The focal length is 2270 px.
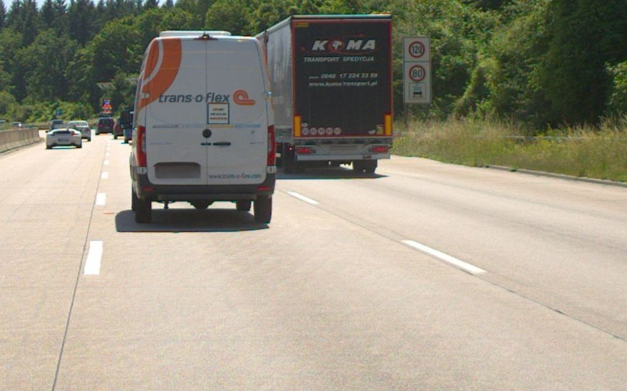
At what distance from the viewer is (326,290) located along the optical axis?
19391mm

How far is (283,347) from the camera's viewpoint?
14.8 metres

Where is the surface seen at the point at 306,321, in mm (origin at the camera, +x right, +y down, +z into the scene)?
(-53, 915, 16614)

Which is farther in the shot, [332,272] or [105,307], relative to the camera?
[332,272]

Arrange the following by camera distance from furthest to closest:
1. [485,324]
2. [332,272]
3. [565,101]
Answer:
[565,101]
[332,272]
[485,324]

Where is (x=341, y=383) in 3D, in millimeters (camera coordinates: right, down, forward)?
(156, 1054, 12873)

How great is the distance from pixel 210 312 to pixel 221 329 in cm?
130

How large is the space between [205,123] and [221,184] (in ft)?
2.65

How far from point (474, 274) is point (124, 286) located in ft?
11.6

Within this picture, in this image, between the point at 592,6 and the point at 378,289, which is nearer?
the point at 378,289

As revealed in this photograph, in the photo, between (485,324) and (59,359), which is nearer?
(59,359)

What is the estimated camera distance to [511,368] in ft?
44.9

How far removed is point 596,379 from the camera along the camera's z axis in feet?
43.3

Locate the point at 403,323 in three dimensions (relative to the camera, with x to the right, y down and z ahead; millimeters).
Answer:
(655, 921, 16583)

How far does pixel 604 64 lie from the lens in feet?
233

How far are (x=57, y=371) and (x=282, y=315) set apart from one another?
398 cm

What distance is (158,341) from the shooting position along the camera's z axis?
15.1 meters

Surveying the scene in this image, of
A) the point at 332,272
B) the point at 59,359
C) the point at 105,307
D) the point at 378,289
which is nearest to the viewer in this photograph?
the point at 59,359

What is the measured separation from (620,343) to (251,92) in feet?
48.9

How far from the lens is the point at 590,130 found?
64.8 metres

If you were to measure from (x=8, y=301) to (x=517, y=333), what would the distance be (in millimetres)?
4629

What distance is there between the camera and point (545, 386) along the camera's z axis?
12.8m

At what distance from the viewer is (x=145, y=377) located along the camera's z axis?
13042 mm
